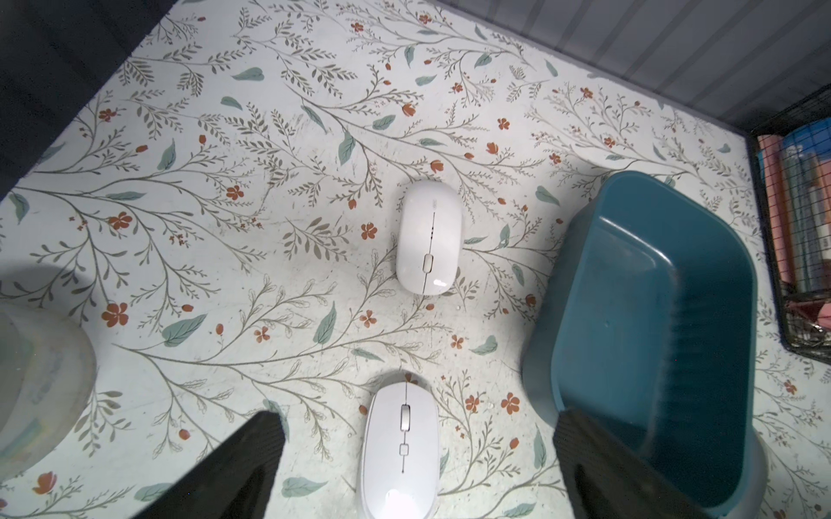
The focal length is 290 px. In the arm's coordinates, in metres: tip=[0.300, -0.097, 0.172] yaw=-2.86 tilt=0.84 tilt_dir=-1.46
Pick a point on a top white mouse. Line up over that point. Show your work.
Top white mouse: at (431, 213)
Spot straight below the gripper: (381, 396)
Offset right in the image ≈ 0.039 m
Offset up in the image ≈ 0.144 m
Image right, in the arm's axes = (cos(yaw), sin(yaw)) = (cos(-2.86), sin(-2.86)) = (-0.961, -0.278)
Image up, in the arm's axes = (-sin(yaw), cos(yaw)) = (0.278, -0.961)
Move = offset right × image right + offset up × image up = 0.039 × (-0.961, -0.278) + 0.144 × (0.278, -0.961) = (0.003, -0.149) m
New position = tip + move = (0.300, -0.097) + (0.003, -0.149) = (0.303, -0.246) m
Distance to move = √(0.003² + (-0.149)²) = 0.149 m
Lined up before moving (within 0.02 m)? 0.149 ≥ 0.02, so no
